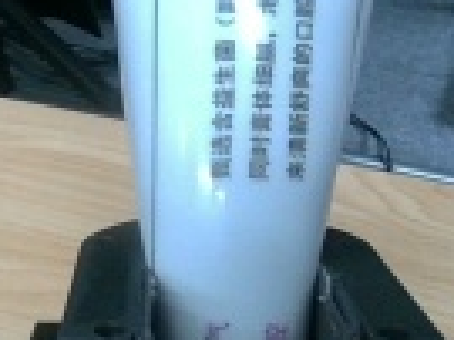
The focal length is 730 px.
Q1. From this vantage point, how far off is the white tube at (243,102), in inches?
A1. 3.1 in.

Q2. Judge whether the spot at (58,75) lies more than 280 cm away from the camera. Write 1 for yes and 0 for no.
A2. 0

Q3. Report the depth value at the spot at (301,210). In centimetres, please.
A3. 8.3 cm.

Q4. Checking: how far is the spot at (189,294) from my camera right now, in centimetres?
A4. 8.5 cm.

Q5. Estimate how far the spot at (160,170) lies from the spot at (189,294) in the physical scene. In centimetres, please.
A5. 1.5 cm.

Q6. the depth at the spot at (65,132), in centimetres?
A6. 41.2 cm.

